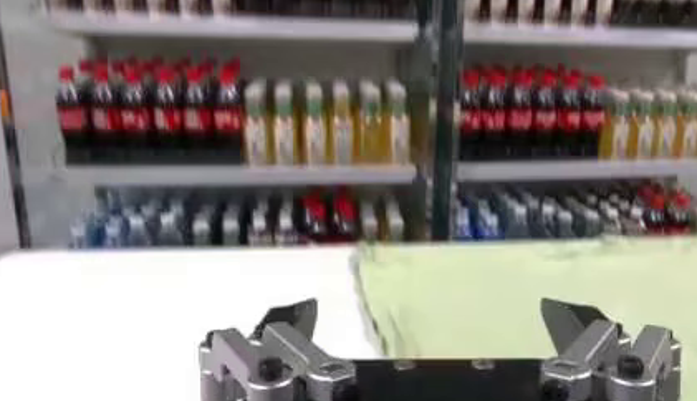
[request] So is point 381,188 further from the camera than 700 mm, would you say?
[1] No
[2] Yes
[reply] 2
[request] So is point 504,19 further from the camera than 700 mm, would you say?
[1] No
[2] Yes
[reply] 2
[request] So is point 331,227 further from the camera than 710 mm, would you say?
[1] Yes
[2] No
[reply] 1
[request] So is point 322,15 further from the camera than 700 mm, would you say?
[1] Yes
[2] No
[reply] 1
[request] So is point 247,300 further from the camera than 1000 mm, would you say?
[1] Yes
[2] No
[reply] 2
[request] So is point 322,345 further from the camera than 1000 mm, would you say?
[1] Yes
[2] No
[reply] 2
